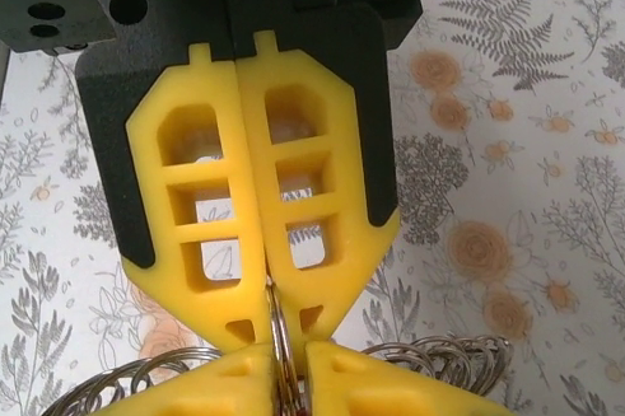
Query: Camera distance of the wallpaper?
Result: 38.9 cm
Query: How far to the side of the end effector does the wallpaper lie?
Result: 20.2 cm to the right
